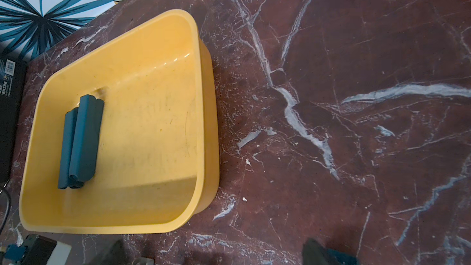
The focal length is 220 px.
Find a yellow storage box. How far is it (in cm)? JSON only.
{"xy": [152, 184], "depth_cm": 32.0}
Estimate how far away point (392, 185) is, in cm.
19.5
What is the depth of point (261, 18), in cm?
29.9
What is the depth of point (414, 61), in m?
0.207
